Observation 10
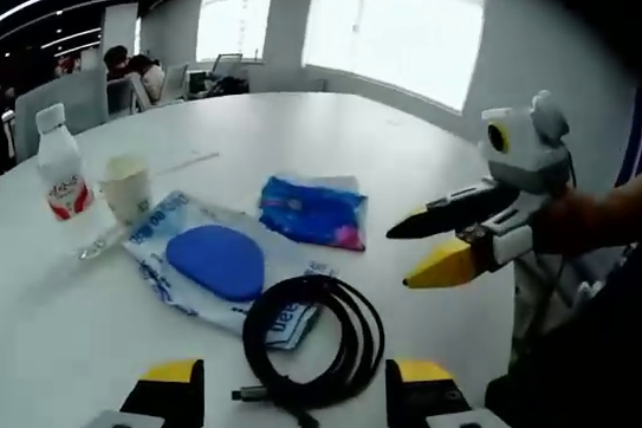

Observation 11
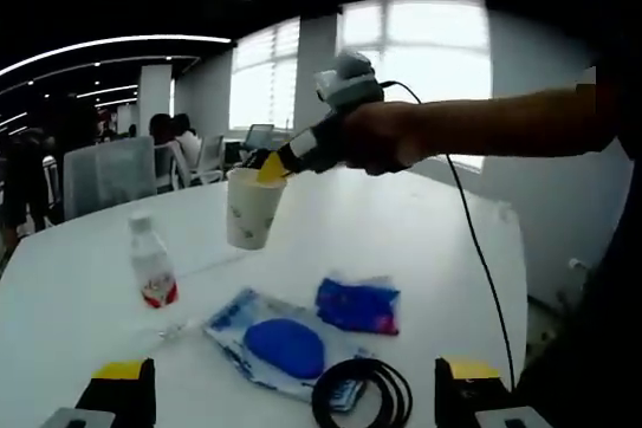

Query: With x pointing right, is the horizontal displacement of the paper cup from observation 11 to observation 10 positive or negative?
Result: negative
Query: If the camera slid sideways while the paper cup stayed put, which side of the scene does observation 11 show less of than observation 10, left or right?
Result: right
